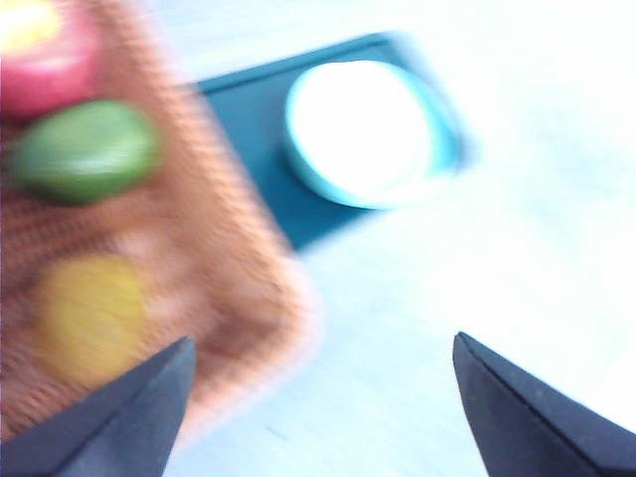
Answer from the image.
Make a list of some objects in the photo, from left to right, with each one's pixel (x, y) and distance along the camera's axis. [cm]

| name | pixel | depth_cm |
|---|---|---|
| yellow fruit | [24, 24] | 24.8 |
| red apple | [50, 49] | 25.3 |
| green avocado | [89, 152] | 26.0 |
| yellow fruit | [90, 320] | 23.2 |
| brown basket | [217, 269] | 29.6 |
| teal tray | [249, 104] | 38.2 |

